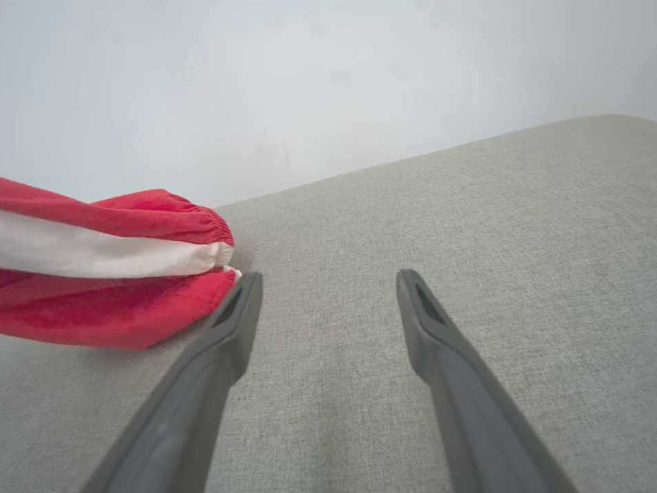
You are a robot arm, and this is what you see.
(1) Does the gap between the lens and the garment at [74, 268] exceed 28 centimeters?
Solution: no
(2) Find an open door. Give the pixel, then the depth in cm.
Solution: not in the image
